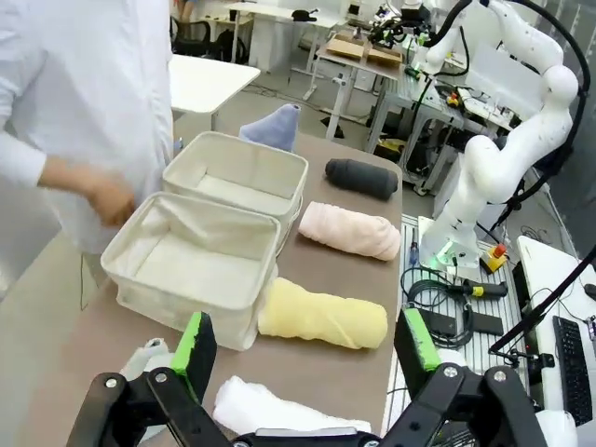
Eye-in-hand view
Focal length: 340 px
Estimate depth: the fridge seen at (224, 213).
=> The camera can't see the fridge from here.
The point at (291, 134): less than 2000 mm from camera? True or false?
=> True.
